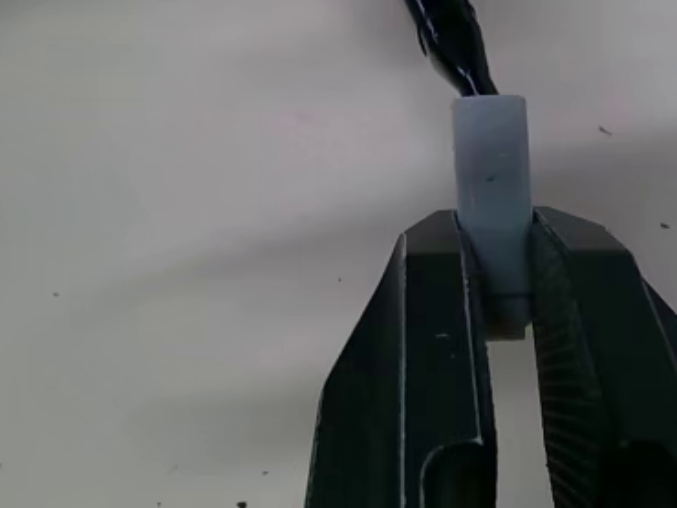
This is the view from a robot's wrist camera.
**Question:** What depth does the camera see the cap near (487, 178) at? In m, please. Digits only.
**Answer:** 0.093

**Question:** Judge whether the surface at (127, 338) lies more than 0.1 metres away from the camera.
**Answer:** yes

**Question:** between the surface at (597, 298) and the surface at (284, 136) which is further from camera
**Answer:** surface at (284, 136)

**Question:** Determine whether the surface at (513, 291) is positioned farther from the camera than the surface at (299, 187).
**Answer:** no

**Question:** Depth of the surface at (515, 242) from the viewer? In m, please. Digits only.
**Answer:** 0.092

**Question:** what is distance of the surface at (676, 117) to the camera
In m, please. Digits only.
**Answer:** 0.204

